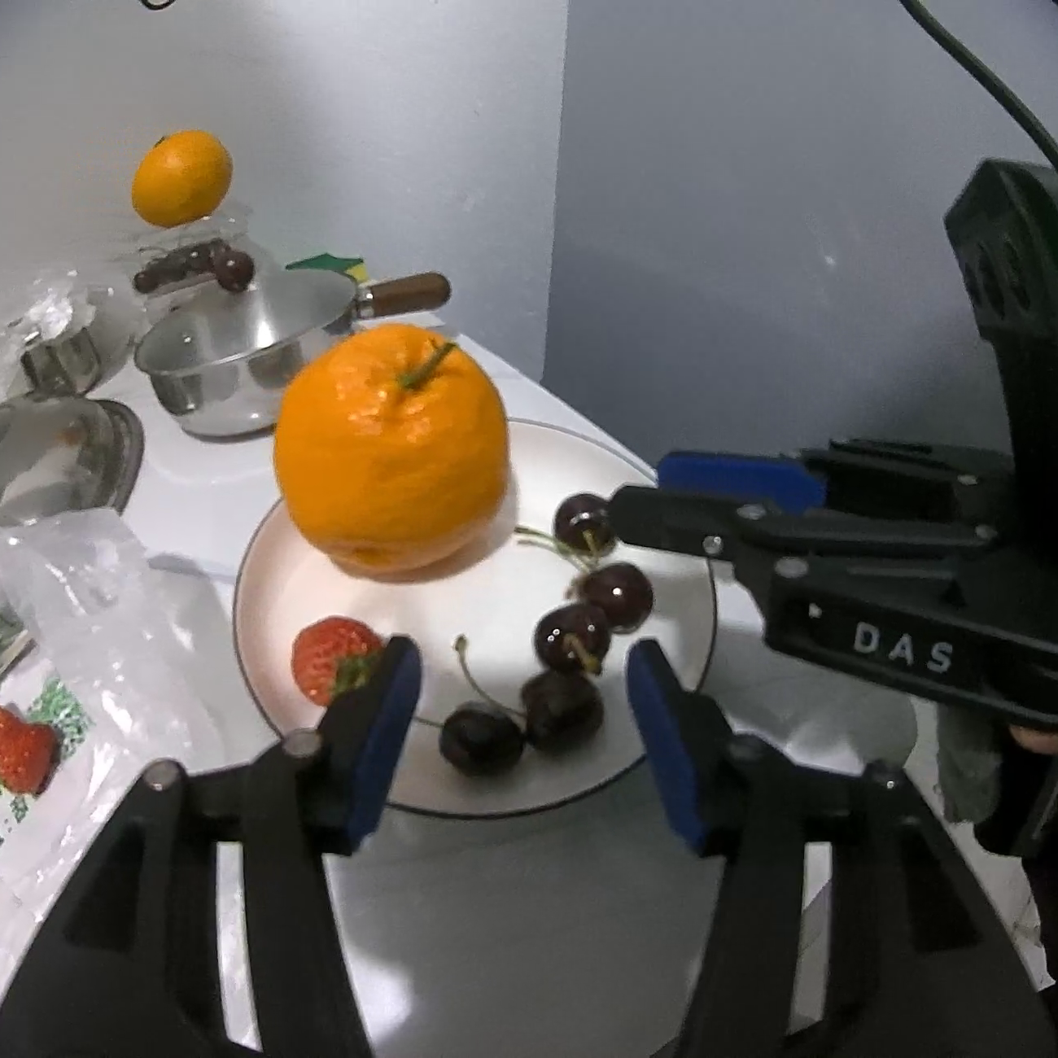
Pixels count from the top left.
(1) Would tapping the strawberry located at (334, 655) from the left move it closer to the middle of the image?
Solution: Yes
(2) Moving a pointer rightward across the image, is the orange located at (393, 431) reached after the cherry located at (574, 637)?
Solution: No
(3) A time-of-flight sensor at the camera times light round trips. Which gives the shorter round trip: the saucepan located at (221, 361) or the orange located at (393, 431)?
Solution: The orange
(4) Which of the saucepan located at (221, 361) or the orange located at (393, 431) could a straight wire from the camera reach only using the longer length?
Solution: The saucepan
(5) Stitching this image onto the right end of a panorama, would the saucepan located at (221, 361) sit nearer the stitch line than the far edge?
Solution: Yes
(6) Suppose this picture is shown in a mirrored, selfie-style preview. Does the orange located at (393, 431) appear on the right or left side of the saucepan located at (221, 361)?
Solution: Left
